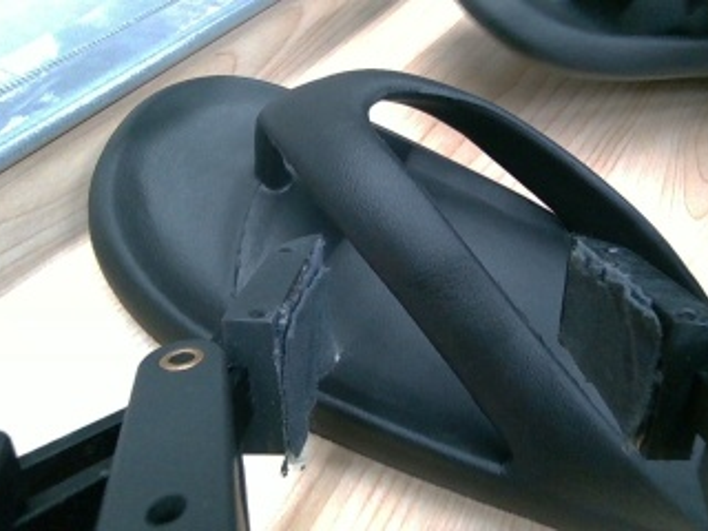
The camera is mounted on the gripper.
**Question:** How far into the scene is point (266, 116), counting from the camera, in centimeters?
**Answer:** Approximately 15.0 cm.

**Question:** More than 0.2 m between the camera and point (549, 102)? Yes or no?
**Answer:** yes

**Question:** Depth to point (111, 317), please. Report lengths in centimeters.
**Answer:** Its depth is about 16.5 cm.

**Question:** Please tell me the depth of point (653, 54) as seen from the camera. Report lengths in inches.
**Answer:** It's about 9.3 in away.

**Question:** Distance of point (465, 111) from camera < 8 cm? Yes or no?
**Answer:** no

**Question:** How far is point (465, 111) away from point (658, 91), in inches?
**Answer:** I'd say 7.2 in.

